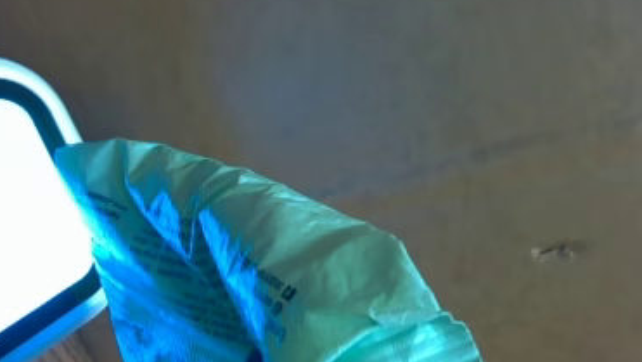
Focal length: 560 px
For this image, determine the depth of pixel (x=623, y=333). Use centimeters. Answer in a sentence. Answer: Seen from the camera, pixel (x=623, y=333) lies at a depth of 22cm.
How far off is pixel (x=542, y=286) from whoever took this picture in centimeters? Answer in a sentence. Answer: Relative to the camera, pixel (x=542, y=286) sits at a depth of 22cm.
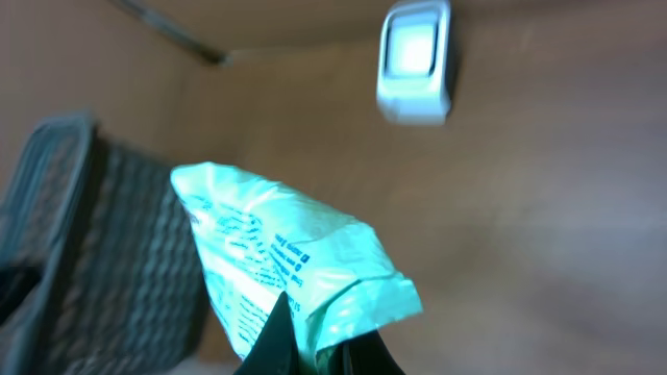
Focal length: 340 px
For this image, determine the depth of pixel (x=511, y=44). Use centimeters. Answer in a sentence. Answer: Seen from the camera, pixel (x=511, y=44) lies at a depth of 43cm.
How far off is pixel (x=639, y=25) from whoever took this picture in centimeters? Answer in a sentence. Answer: Relative to the camera, pixel (x=639, y=25) sits at a depth of 36cm.
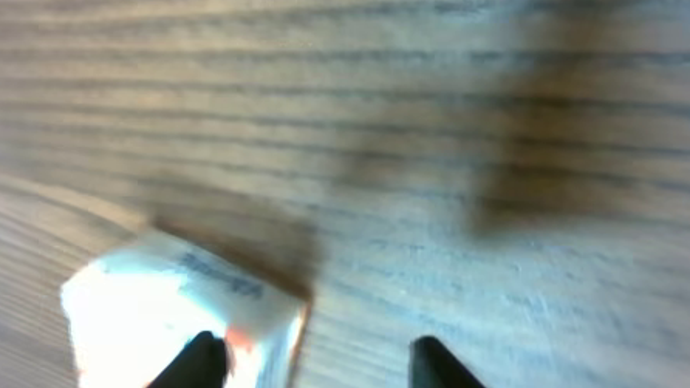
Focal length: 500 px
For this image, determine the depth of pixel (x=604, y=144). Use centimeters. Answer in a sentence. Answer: Seen from the camera, pixel (x=604, y=144) lies at a depth of 10cm.
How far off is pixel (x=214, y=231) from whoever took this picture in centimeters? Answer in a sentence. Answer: Relative to the camera, pixel (x=214, y=231) sits at a depth of 14cm.
